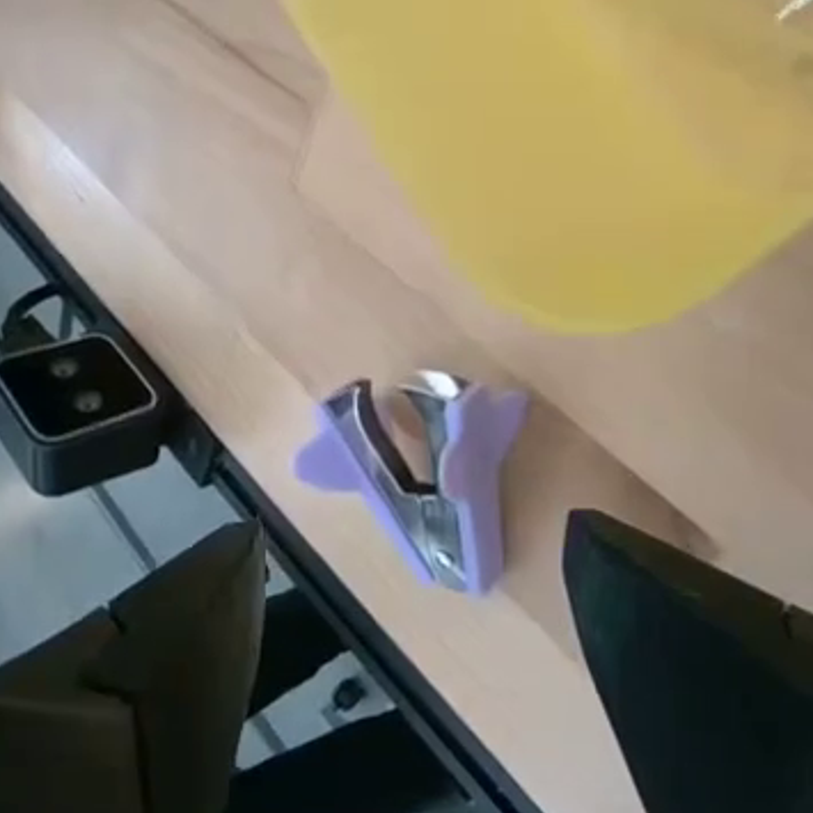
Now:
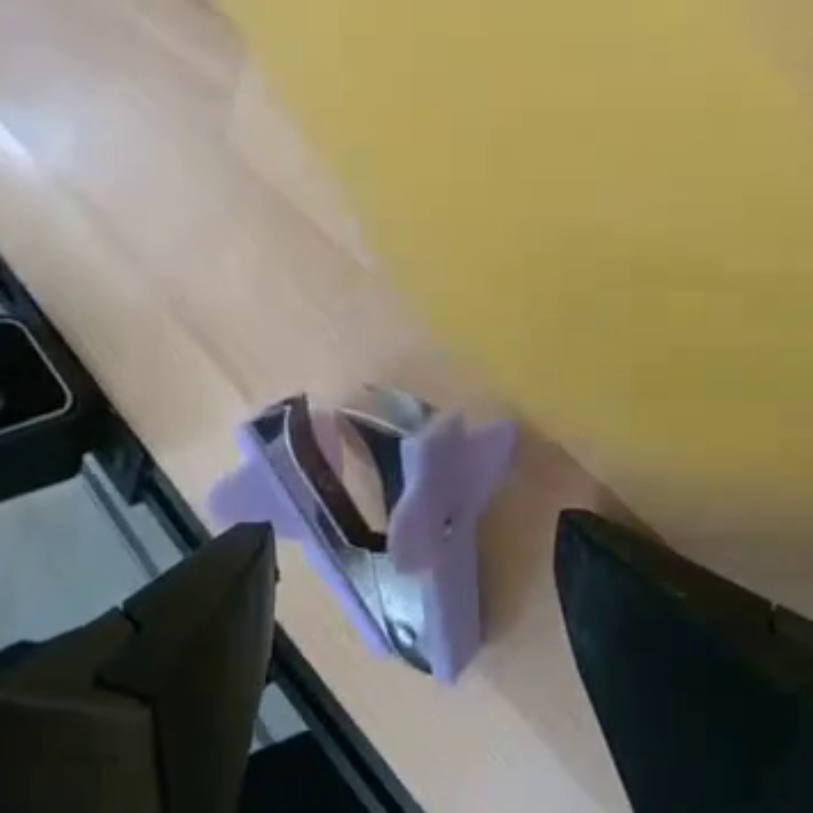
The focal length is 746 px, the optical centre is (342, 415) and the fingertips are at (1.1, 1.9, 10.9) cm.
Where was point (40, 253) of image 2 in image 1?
[119, 277]
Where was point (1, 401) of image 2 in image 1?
[98, 400]
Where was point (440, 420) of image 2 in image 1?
[472, 390]
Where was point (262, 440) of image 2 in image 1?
[333, 415]
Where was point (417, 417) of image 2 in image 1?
[455, 389]
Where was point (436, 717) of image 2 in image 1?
[470, 633]
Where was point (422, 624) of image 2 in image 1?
[459, 549]
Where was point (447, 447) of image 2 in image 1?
[477, 410]
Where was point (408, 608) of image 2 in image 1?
[448, 539]
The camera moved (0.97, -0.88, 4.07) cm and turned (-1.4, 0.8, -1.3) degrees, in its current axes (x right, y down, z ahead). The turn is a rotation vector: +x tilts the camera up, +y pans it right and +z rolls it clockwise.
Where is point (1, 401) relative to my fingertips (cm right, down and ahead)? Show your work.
Same point in image 1: (98, 400)
Lens distortion: small
Corrected for the turn = (98, 400) rotated by (1.4, -0.8, 1.3) degrees = (87, 376)
Disparity in x = 87 - 1 = 86 px
Pixels from centre = 87 - 342 = -255 px
Depth = (focal length * move right - pixels from centre * move ahead) / disparity = (746 * 0.97 - (-255) * 4.07) / 86 = (723.62 - (-1037.85)) / 86 = 1761.47 / 86 = 20.5 cm
Right of the camera = (x - centre x) * depth / focal length = (1 - 342) * 20.5 / 746 = -9.4 cm
Down from the camera = (y - centre y) * depth / focal length = (401 - 415) * 20.5 / 746 = -0.4 cm
Offset = (right, down, depth) - fingertips = (-9.4, -0.4, 20.5) - (1.1, 1.9, 10.9) = (-10.5, -2.3, 9.6) cm
If I closed now, would that point be between the fingertips? no
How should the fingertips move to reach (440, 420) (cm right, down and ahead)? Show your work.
Same point in image 1: (472, 390)
Lens distortion: small
Corrected for the turn = (472, 390) rotated by (1.4, -0.8, 1.3) degrees = (462, 375)
Disparity in y = 375 - 420 = -45 px
Pixels from centre = 375 - 415 = -40 px
Depth = (focal length * move down - pixels from centre * move ahead) / disparity = (746 * (-0.88) - (-40) * 4.07) / (-45) = (-656.48 - (-162.8)) / (-45) = -493.68 / (-45) = 11.0 cm
Right of the camera = (x - centre x) * depth / focal length = (440 - 342) * 11.0 / 746 = 1.4 cm
Down from the camera = (y - centre y) * depth / focal length = (420 - 415) * 11.0 / 746 = 0.1 cm
Offset = (right, down, depth) - fingertips = (1.4, 0.1, 11.0) - (1.1, 1.9, 10.9) = (0.3, -1.8, 0.1) cm
If I closed now, would that point be between the fingertips? maybe
